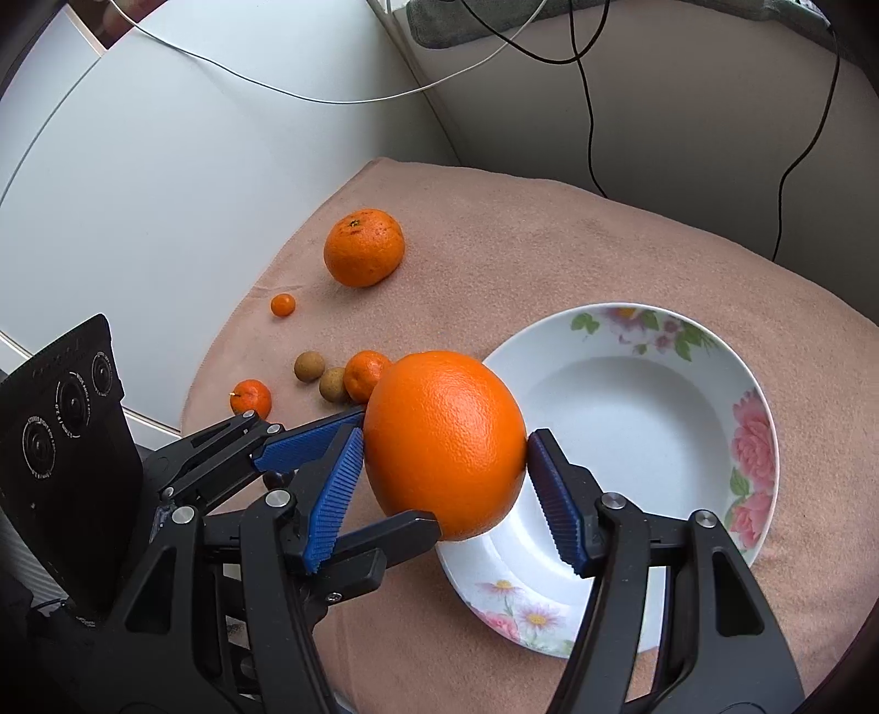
A gripper closing on the smooth orange at column 364, row 246 needs an opening of about 7.1 cm.
Comparing how far the flowered plate at column 645, row 397 and the large orange at column 444, row 427 are from the camera, the nearer is the large orange.
